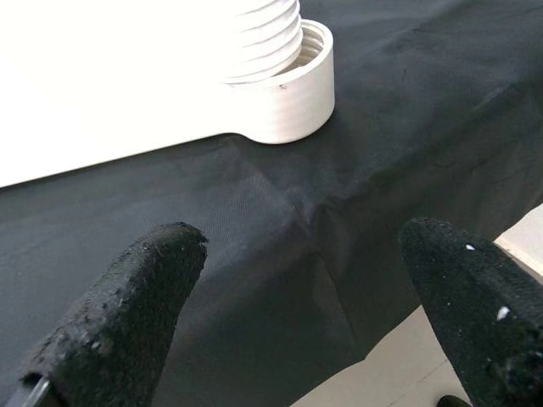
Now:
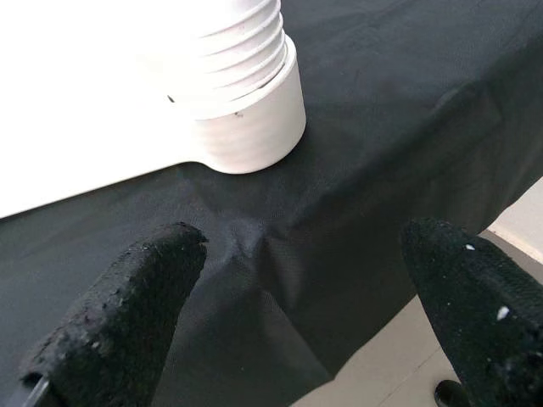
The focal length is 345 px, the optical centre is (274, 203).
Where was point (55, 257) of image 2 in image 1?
[100, 213]
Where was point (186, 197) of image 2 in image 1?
[233, 164]
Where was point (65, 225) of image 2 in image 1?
[111, 184]
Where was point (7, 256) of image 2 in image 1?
[52, 209]
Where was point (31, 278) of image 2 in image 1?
[76, 231]
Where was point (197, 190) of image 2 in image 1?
[245, 159]
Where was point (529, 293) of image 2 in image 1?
on the gripper
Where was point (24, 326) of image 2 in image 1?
[68, 275]
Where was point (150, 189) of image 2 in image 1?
[197, 155]
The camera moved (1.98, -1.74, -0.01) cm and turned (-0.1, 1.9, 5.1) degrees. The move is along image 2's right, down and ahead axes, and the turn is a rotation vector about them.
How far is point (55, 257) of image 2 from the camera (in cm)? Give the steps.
Same point in image 1: (100, 213)
Lens distortion: small
Corrected for the turn = (100, 213) rotated by (0.1, -1.9, -5.1) degrees = (87, 229)
Disparity in x = 87 - 55 = 32 px
Pixels from centre = 87 - 274 = -187 px
Depth = (focal length * move right - pixels from centre * move ahead) / disparity = (345 * 1.98 - (-187) * (-0.01)) / 32 = (683.1 - 1.87) / 32 = 681.23 / 32 = 21.3 cm
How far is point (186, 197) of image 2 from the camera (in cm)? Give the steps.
Same point in image 1: (233, 164)
Lens distortion: small
Corrected for the turn = (233, 164) rotated by (0.1, -1.9, -5.1) degrees = (218, 168)
Disparity in x = 218 - 186 = 32 px
Pixels from centre = 218 - 274 = -56 px
Depth = (focal length * move right - pixels from centre * move ahead) / disparity = (345 * 1.98 - (-56) * (-0.01)) / 32 = (683.1 - 0.56) / 32 = 682.54 / 32 = 21.3 cm
